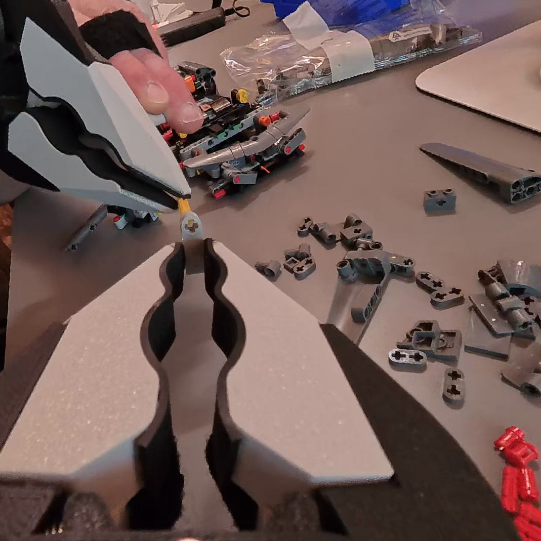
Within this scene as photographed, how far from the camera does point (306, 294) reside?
0.794ft

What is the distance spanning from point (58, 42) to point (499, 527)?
0.204 meters

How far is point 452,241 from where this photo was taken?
0.255 m

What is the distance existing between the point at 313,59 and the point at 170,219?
0.769 ft

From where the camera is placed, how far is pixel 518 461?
163 millimetres

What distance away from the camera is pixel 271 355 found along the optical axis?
87 millimetres

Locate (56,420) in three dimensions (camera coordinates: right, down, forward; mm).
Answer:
(-38, 26, 65)

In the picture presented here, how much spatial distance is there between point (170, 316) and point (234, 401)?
35 millimetres

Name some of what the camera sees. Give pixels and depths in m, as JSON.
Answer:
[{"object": "partly built dark model", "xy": [240, 147], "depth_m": 0.317}, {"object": "small light grey plastic connector", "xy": [192, 225], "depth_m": 0.146}, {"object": "grey bench", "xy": [366, 167], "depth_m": 0.322}]

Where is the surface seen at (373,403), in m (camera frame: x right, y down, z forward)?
(0.018, 0.025, 0.080)

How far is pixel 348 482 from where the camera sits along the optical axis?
65 mm

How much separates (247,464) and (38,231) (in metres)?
0.358

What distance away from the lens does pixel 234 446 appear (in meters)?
0.070

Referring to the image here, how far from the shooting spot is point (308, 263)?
25.8 cm

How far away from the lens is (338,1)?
0.503 meters
